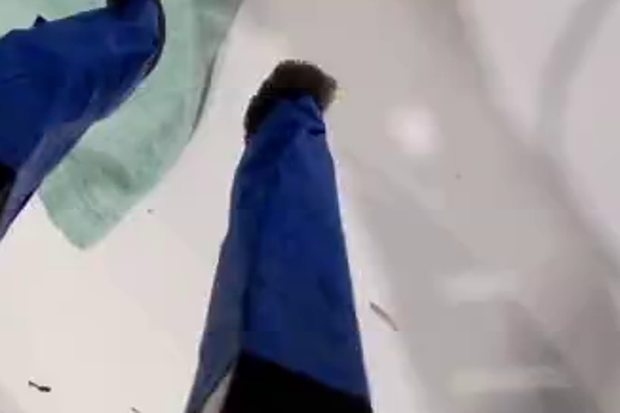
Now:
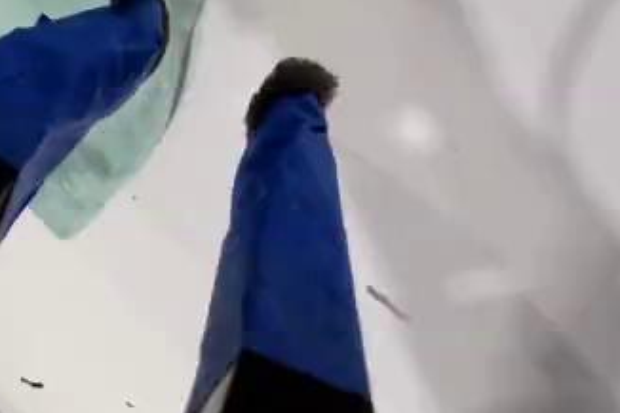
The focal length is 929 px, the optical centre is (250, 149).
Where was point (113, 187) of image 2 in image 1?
[132, 200]
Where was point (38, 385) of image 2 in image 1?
[46, 389]
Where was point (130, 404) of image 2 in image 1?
[135, 409]
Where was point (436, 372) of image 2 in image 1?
[434, 383]
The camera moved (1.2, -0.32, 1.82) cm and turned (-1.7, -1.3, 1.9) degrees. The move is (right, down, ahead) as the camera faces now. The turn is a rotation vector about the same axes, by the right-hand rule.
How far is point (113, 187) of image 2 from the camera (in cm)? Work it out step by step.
In image 1: (132, 200)
Lens distortion: small
Without the rotation = (132, 200) rotated by (1.7, 1.3, -1.9) degrees = (155, 176)
Disparity in x = 155 - 113 = 42 px
Pixels from centre = 155 - 250 = -95 px
Depth = (focal length * move right - pixels from centre * move ahead) / disparity = (929 * 1.2 - (-95) * 1.82) / 42 = (1114.8 - (-172.9)) / 42 = 1287.7 / 42 = 30.7 cm
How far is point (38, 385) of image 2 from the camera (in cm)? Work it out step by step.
In image 1: (46, 389)
Lens distortion: small
Without the rotation = (46, 389) rotated by (1.7, 1.3, -1.9) degrees = (77, 365)
Disparity in x = 77 - 38 = 39 px
Pixels from centre = 77 - 250 = -173 px
Depth = (focal length * move right - pixels from centre * move ahead) / disparity = (929 * 1.2 - (-173) * 1.82) / 39 = (1114.8 - (-314.86)) / 39 = 1429.66 / 39 = 36.7 cm
